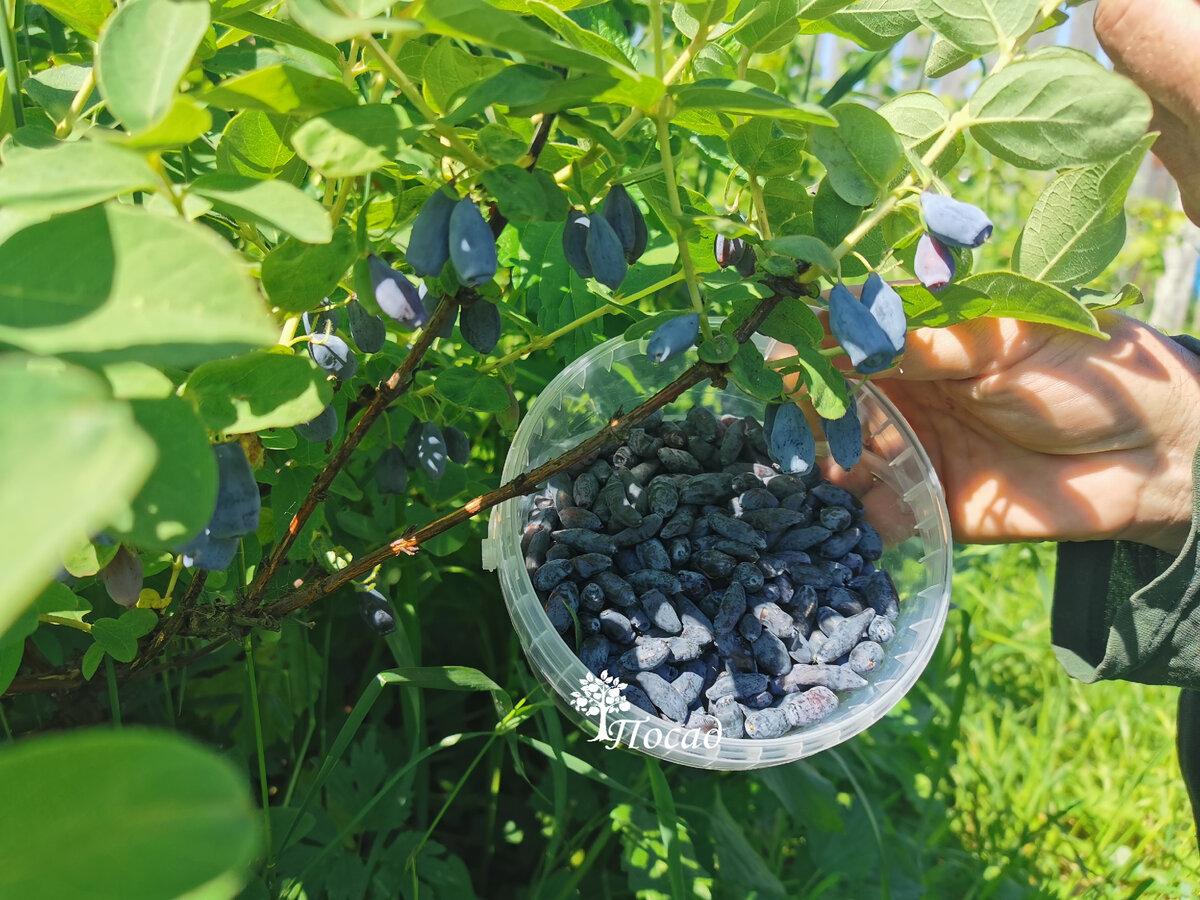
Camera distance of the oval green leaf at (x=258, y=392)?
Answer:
36.5 cm.
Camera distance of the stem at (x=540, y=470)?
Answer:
45.4 cm.
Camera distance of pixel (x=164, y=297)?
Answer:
30.0 cm.
